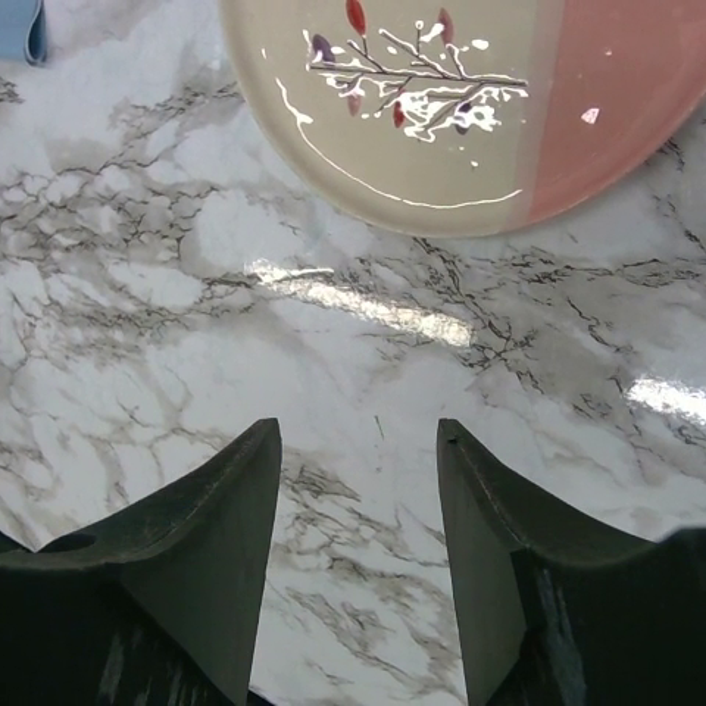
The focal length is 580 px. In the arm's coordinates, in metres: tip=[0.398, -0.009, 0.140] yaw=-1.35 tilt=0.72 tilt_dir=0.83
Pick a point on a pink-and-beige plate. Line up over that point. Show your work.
Pink-and-beige plate: at (466, 116)
Where the gripper would land: (491, 324)
Error right in the image ≈ -0.011 m
Error up in the image ≈ 0.085 m
Image right, in the arm's axes = (cos(yaw), sin(yaw)) = (cos(-1.35), sin(-1.35)) = (0.219, -0.976)
Image up, in the arm's axes = (-sin(yaw), cos(yaw)) = (0.976, 0.219)
Move = error right × image right + error up × image up = -0.011 × (0.219, -0.976) + 0.085 × (0.976, 0.219) = (0.081, 0.029) m
Goal = tip + move = (0.398, -0.009) + (0.081, 0.029) = (0.479, 0.020) m
Length of the move = √(0.081² + 0.029²) = 0.086 m
Lined up before moving (within 0.02 m)? 0.086 ≥ 0.02, so no
